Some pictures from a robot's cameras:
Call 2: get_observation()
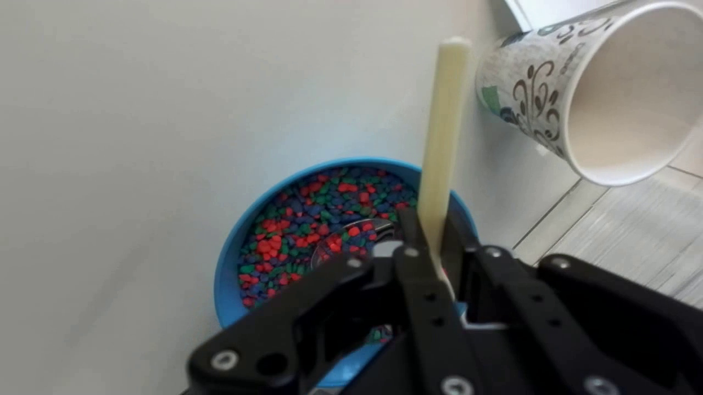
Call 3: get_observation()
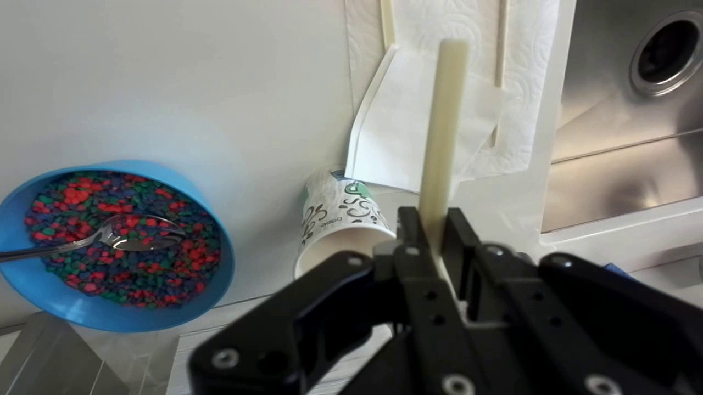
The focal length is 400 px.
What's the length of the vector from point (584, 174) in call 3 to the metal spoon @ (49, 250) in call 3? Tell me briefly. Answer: 69.3cm
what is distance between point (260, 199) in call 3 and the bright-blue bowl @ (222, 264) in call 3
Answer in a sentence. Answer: They're about 7.0cm apart.
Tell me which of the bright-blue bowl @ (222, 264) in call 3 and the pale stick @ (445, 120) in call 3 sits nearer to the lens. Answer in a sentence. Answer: It looks like the pale stick is nearer.
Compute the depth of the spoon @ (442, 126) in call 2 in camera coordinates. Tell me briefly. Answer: Close to 14.4cm.
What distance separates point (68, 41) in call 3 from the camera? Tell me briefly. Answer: 29.2cm from the camera.
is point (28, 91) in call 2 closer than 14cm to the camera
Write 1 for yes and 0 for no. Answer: 0
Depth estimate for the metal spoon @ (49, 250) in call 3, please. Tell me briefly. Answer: Close to 32.4cm.
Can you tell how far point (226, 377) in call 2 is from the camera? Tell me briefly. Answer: Approximately 7.9cm.
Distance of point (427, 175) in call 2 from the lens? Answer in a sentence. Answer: Point (427, 175) in call 2 sits about 15.5cm away.
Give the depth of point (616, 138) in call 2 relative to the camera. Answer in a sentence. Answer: That's 24.6cm.
